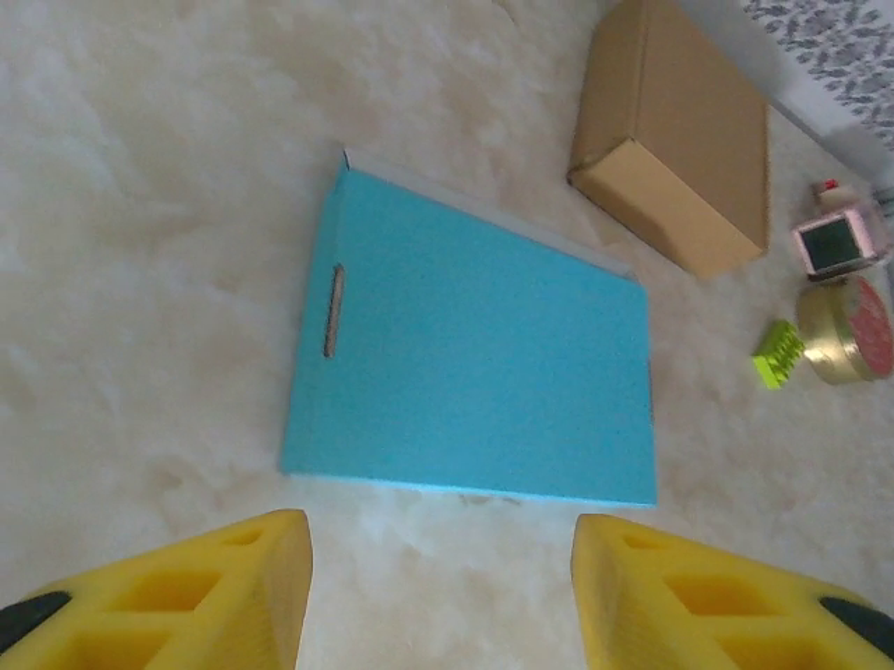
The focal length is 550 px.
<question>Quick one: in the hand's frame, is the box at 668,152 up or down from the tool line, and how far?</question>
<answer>Up by 2.7 cm.</answer>
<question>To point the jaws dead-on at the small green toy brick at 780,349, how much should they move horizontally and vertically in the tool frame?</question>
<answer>Right by 27.5 cm; down by 12.9 cm.</answer>
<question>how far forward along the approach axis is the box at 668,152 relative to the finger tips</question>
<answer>About 29.1 cm.</answer>
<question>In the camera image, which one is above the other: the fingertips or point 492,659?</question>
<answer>The fingertips.</answer>
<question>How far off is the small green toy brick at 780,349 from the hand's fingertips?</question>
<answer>About 44.6 cm.</answer>
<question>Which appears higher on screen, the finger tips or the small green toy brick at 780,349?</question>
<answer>The small green toy brick at 780,349.</answer>
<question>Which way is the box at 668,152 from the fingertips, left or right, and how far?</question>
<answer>Right by 14.2 cm.</answer>
